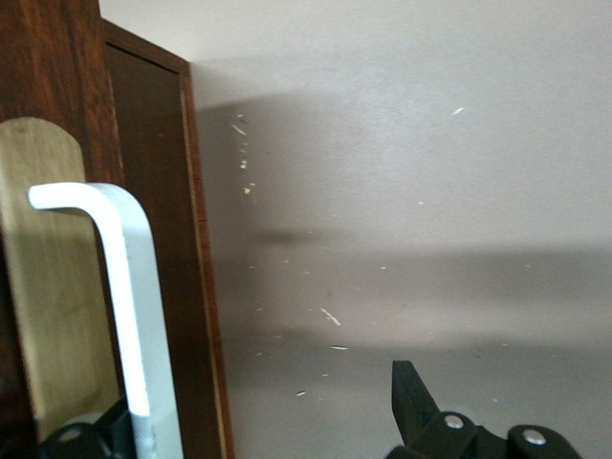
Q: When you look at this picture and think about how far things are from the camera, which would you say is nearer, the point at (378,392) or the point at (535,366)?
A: The point at (535,366).
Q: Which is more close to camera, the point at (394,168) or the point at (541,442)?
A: The point at (541,442).
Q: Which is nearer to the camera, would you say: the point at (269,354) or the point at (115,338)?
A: The point at (115,338).
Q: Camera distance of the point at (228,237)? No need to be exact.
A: 27 cm.
